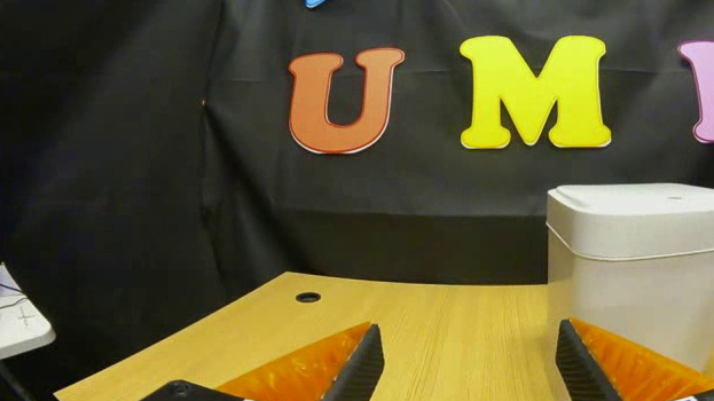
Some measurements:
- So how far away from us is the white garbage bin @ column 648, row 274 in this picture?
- The camera is 0.222 metres from the white garbage bin @ column 648, row 274.
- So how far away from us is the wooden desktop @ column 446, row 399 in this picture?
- The camera is 0.381 metres from the wooden desktop @ column 446, row 399.
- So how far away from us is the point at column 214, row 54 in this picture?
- The camera is 0.892 metres from the point at column 214, row 54.
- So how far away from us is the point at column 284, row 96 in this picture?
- The camera is 0.893 metres from the point at column 284, row 96.
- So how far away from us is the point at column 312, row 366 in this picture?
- The camera is 0.121 metres from the point at column 312, row 366.
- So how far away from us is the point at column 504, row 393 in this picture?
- The camera is 0.371 metres from the point at column 504, row 393.
